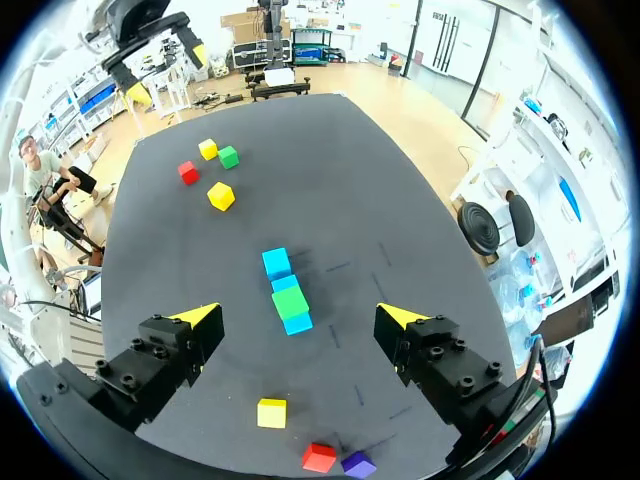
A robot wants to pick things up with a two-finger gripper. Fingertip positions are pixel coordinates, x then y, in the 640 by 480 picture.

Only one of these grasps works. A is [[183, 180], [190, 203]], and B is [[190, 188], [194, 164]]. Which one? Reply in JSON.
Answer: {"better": "B", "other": "finger_hits_object"}

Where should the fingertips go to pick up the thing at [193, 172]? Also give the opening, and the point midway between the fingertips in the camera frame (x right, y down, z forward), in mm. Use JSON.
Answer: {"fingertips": [[178, 182], [200, 169]], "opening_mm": 50, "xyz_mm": [-228, -111, 361]}

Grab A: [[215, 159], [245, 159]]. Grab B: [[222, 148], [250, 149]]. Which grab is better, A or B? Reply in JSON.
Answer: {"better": "A", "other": "misses"}

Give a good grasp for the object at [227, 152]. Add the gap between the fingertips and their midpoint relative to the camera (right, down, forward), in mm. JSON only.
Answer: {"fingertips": [[217, 167], [240, 154]], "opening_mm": 53, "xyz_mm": [-152, -142, 382]}

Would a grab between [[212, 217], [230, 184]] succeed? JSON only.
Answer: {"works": true}

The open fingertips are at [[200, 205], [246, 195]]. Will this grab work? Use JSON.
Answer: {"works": true}

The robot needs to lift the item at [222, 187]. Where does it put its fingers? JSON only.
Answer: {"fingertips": [[208, 215], [236, 186]]}

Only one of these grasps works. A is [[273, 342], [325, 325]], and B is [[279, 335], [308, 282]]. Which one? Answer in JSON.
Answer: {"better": "B", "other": "slips"}

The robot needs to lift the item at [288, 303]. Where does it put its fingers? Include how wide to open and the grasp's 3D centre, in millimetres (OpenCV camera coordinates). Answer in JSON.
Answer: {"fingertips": [[270, 315], [312, 299]], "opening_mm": 51, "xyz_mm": [-16, 86, 230]}

